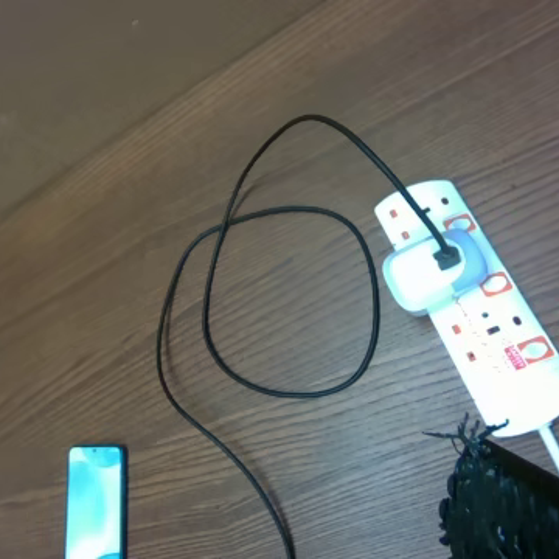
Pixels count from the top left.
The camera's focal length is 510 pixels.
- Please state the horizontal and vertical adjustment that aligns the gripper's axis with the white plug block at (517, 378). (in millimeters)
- right 215 mm, then down 142 mm
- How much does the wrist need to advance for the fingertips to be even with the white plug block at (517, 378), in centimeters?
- roughly 22.5 cm
